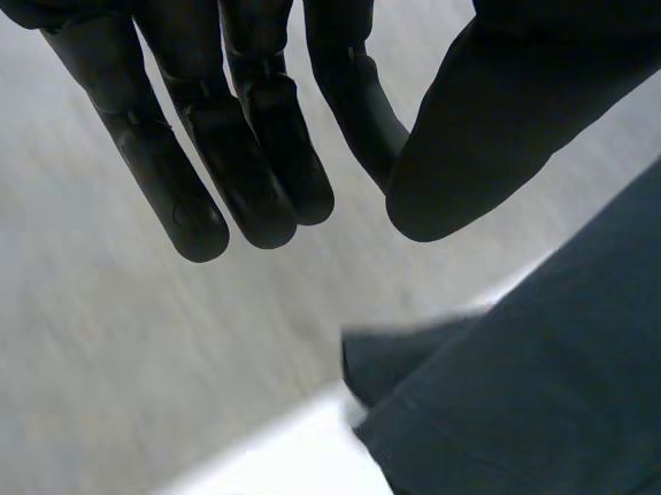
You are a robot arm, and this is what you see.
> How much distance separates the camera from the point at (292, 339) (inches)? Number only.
25.6
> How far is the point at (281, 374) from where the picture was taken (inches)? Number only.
25.1
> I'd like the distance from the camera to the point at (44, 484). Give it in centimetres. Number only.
49.9
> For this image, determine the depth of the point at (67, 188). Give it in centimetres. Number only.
54.0
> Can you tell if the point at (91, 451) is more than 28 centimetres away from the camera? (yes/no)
yes
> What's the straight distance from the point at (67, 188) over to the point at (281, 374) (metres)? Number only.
0.369
